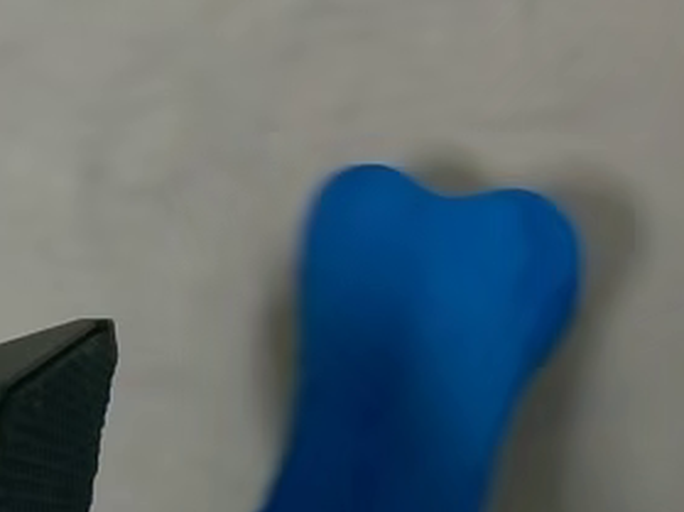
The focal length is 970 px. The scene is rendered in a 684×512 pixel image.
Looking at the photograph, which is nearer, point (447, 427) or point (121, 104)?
point (447, 427)

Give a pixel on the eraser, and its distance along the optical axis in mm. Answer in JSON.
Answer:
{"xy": [381, 496], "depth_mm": 108}

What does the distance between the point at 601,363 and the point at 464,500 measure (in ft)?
0.084

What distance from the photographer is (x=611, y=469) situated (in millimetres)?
114

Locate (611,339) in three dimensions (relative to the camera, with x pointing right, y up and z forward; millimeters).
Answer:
(33, -10, 121)

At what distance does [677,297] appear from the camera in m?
0.122

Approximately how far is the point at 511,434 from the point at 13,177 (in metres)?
0.079

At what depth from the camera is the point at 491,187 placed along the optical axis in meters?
0.130

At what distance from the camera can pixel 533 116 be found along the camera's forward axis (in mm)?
133

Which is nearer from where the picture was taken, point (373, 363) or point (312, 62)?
point (373, 363)

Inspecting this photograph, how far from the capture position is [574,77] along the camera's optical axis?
13.4 cm

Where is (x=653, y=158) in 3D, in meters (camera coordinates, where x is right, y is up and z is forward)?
(0.041, 0.013, 0.129)

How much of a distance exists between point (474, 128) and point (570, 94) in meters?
0.014

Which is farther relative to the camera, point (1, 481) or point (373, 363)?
point (373, 363)

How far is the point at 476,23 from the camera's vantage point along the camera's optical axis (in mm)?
138

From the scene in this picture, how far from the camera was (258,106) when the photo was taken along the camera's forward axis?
0.453 feet

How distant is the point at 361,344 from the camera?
0.386ft
